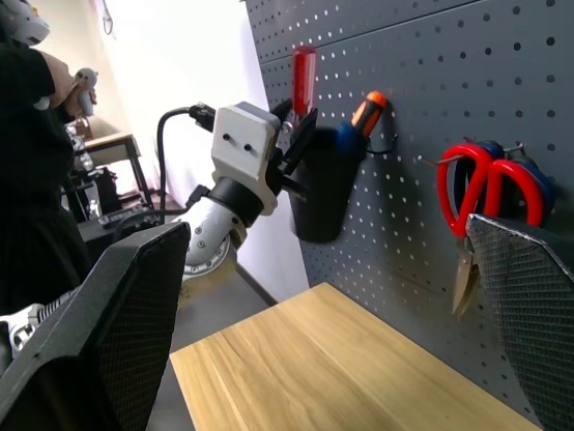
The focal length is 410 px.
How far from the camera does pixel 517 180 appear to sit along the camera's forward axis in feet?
0.904

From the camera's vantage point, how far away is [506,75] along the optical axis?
0.302 metres

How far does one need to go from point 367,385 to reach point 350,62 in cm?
38.8

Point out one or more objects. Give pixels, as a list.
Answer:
- black cup holder (324, 192)

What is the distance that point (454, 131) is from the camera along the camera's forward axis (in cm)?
36.4

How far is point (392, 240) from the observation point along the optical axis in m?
0.526

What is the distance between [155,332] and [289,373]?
522mm

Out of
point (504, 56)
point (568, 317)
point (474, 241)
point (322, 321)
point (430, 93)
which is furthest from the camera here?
point (322, 321)

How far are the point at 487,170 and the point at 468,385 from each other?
0.294 metres

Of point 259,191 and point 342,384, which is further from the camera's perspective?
point 342,384

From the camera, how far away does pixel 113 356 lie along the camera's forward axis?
62mm

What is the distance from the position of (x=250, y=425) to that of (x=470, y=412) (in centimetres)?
25.0

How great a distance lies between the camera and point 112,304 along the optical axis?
6.4cm

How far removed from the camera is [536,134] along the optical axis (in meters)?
0.297

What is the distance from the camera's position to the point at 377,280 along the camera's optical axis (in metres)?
0.604

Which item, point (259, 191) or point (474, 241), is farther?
point (259, 191)

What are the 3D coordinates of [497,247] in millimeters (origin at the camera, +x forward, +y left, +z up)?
(89, -47, -7)

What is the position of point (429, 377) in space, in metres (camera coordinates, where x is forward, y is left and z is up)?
(0.492, -0.172, -0.196)
